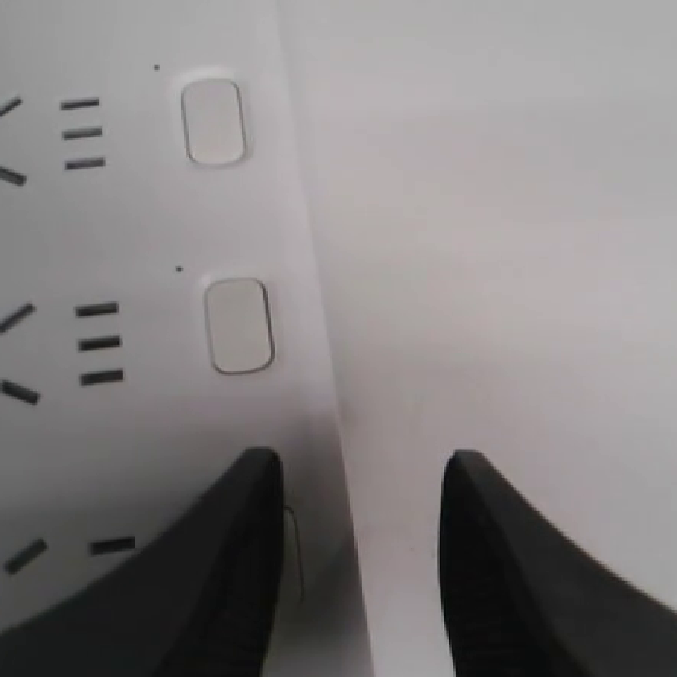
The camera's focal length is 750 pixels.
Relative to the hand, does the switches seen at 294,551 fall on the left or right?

Left

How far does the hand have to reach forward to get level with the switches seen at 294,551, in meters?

Roughly 0.011 meters

